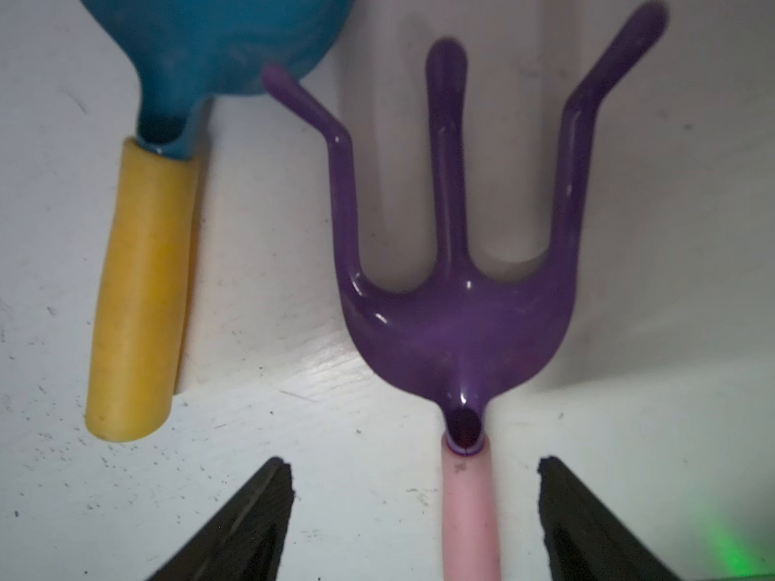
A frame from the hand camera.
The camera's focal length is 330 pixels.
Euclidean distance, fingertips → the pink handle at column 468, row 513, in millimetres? About 38 mm straight-line.
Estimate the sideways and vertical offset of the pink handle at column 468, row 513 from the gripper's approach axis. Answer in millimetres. It's 20 mm to the right and 32 mm down.
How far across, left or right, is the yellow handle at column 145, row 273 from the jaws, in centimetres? About 7.7 cm to the left, I think.
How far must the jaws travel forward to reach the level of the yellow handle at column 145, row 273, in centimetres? 2.2 cm ahead.
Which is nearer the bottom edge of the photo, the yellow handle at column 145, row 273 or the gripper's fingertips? The gripper's fingertips are closer to the bottom edge than the yellow handle at column 145, row 273.
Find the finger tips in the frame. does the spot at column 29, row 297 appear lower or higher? The spot at column 29, row 297 is higher in the frame.
